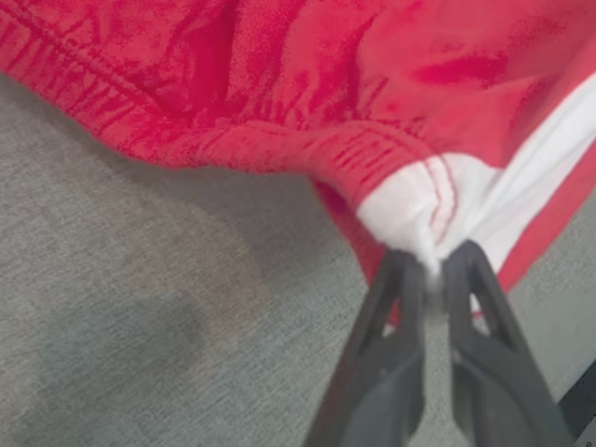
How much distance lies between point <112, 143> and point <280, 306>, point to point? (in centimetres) 7.2 centimetres
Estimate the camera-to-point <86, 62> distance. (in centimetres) 17.7 centimetres
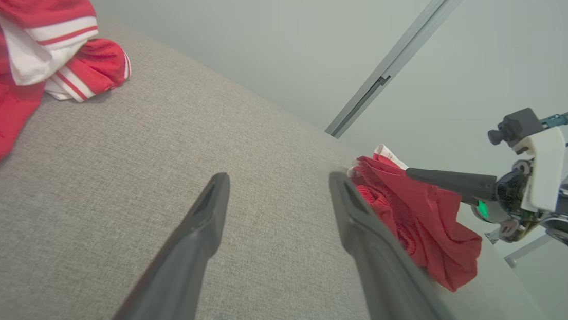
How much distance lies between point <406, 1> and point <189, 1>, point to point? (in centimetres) 53.7 centimetres
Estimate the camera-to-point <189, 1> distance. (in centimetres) 60.4 centimetres
